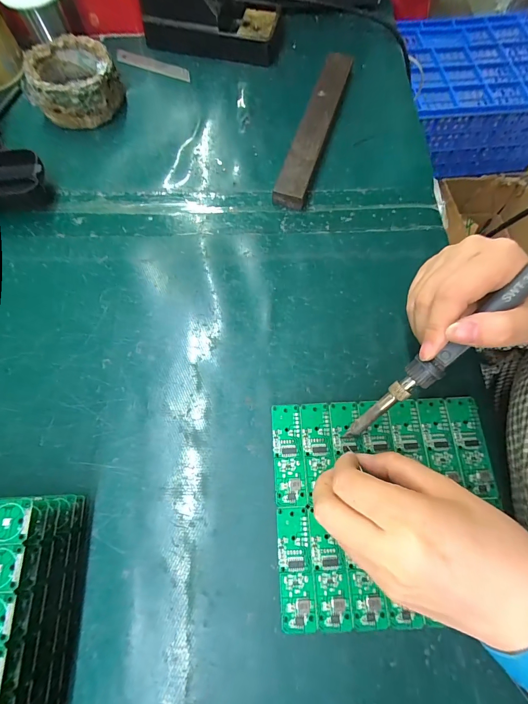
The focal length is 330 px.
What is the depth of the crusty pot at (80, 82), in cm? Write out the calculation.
Opposite edges: (24, 82), (122, 82)
Actual size ≈ 10.3 cm
Size in the image = 122 - 24 = 98 px
Depth = focal length × actual size / size in the image = 330 × 10.3 / 98 = 34.7 cm
